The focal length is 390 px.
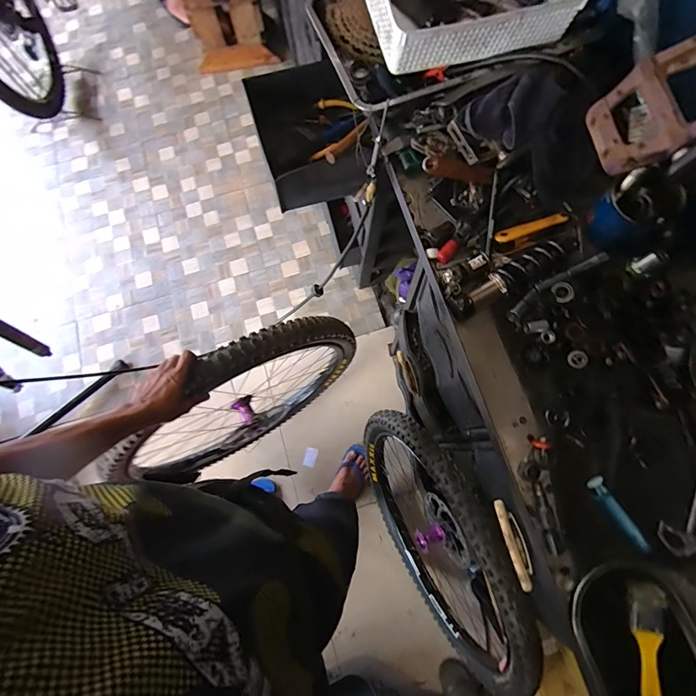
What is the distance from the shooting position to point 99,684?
0.598 ft

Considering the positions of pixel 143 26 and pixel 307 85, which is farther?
pixel 143 26

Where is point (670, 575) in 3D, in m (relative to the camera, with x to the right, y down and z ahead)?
(0.447, 0.315, 0.537)

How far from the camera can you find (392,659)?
49.20 inches

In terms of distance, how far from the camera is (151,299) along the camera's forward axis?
5.231ft

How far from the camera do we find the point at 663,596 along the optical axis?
52.1 centimetres

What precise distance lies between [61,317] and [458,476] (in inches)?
64.17

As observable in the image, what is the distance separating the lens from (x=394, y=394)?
143.0 cm

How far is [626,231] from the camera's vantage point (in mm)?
613

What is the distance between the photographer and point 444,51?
61.1cm

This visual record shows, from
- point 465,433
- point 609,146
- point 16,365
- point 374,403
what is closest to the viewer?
point 609,146

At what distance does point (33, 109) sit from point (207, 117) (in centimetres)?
71.3

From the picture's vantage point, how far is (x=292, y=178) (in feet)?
2.914

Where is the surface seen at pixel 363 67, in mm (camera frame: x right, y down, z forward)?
(28, -490, 679)

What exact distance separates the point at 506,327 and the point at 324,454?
964 mm

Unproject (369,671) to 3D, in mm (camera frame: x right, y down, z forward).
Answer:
(71, 1052, 1261)

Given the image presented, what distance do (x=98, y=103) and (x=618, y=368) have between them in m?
2.203

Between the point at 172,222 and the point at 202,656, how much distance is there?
5.732 feet

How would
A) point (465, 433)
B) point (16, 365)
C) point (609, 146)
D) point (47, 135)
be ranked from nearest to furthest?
point (609, 146) < point (465, 433) < point (16, 365) < point (47, 135)

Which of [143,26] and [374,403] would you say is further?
[143,26]

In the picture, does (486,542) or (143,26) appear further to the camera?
(143,26)

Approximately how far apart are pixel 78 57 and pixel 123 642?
8.467ft

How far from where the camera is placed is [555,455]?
57.1cm
